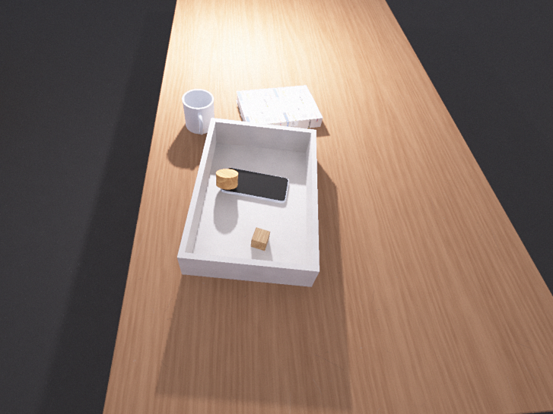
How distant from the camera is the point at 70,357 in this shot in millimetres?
1273

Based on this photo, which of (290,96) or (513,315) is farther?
(290,96)

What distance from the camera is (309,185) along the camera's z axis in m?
0.782

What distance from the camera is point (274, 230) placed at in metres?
0.749

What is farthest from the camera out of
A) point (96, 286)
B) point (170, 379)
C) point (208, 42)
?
point (96, 286)

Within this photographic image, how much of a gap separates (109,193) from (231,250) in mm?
1260

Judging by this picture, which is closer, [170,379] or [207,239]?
[170,379]

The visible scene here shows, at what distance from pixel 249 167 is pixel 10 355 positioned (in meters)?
1.205

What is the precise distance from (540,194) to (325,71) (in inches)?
67.01

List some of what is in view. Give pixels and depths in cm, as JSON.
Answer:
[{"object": "phone", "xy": [260, 186], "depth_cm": 80.4}, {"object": "cube", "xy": [260, 238], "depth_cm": 69.7}, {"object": "book", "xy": [280, 107], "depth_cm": 94.4}, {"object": "cylinder", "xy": [227, 178], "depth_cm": 74.8}]

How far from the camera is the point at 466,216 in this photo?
2.745 ft

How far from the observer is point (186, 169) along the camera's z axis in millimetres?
824

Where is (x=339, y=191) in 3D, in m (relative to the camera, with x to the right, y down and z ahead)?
(0.155, -0.037, 0.836)

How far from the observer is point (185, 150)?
0.857m

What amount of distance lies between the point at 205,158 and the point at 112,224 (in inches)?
42.54

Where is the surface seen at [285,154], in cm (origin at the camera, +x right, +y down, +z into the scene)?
(2.3, -13.7, 88.4)

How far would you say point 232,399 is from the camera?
1.838 ft

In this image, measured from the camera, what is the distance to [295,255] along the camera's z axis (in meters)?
0.720
